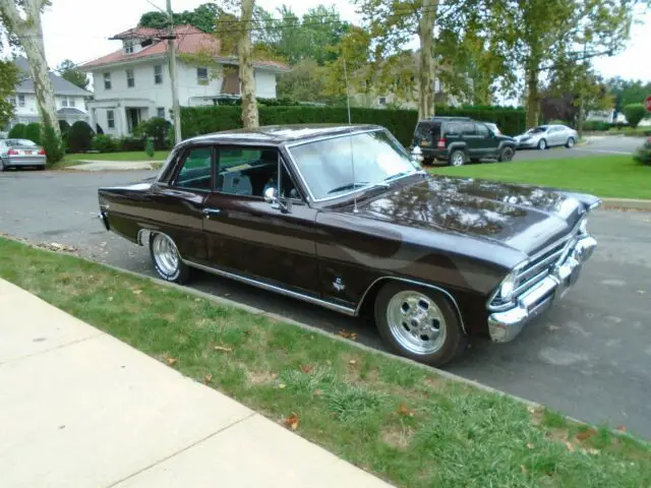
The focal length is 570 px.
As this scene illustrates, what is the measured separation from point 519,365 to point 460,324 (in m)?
0.68

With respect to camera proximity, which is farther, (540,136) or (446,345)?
(540,136)

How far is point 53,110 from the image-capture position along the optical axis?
26.3 m

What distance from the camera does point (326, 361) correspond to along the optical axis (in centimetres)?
403

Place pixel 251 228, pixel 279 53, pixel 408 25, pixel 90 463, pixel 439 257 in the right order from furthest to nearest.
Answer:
pixel 279 53
pixel 408 25
pixel 251 228
pixel 439 257
pixel 90 463

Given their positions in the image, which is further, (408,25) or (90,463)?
(408,25)

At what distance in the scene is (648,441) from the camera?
10.3ft

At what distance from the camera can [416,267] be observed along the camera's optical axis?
13.0 ft

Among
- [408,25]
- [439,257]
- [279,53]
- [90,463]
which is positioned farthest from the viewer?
[279,53]

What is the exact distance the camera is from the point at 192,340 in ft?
14.5

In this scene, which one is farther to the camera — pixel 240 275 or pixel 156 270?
pixel 156 270

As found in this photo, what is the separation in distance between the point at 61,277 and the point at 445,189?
13.8 feet

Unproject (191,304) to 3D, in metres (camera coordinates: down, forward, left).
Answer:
(0.56, 5.24, 1.24)

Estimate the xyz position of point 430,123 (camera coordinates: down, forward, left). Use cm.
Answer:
(-457, 2148, -399)

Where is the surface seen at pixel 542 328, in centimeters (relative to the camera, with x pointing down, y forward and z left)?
(72, 484, -185)

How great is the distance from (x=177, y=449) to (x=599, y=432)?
2292 mm

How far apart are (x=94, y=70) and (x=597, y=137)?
142ft

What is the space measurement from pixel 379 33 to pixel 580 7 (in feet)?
49.3

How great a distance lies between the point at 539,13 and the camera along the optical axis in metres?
26.0

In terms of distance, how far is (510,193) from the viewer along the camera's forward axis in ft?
16.4

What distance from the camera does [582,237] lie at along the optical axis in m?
5.09

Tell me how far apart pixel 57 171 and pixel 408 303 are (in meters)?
23.0

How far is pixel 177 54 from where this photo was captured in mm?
33156
